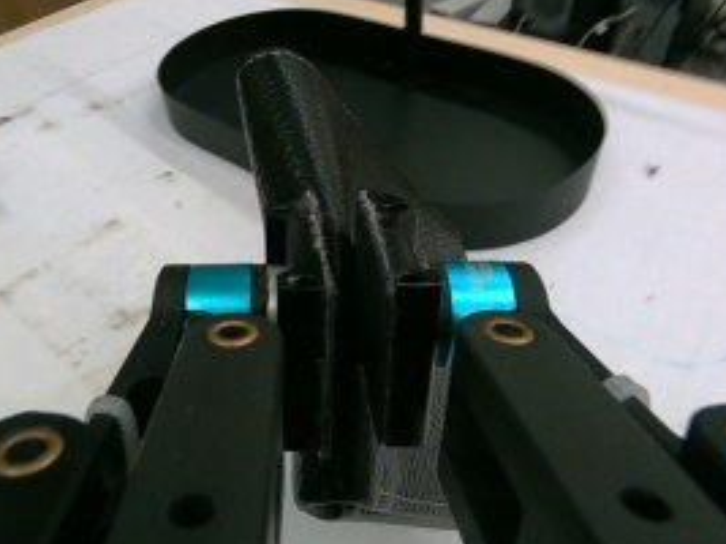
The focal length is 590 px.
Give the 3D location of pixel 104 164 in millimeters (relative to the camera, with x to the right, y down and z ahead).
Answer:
(-166, -69, 362)

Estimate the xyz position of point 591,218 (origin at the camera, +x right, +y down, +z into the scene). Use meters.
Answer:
(0.113, -0.026, 0.312)

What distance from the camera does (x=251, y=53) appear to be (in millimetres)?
459

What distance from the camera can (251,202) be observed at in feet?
1.08

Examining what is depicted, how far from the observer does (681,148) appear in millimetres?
354

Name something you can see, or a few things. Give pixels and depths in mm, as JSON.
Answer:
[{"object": "black oval tray", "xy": [531, 221], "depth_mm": 291}]

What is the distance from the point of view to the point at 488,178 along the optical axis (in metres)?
0.34

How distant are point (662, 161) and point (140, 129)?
32.2cm

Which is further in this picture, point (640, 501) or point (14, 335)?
point (14, 335)

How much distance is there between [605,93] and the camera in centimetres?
40.0

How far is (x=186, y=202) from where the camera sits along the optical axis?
33.1cm

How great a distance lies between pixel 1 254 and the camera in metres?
0.30

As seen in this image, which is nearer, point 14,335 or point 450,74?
point 14,335

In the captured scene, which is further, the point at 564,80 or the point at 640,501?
the point at 564,80

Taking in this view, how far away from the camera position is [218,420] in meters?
0.06

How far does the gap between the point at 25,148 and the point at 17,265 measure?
0.413ft

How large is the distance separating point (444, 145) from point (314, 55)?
0.15 metres

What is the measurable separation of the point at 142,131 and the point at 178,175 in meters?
0.07
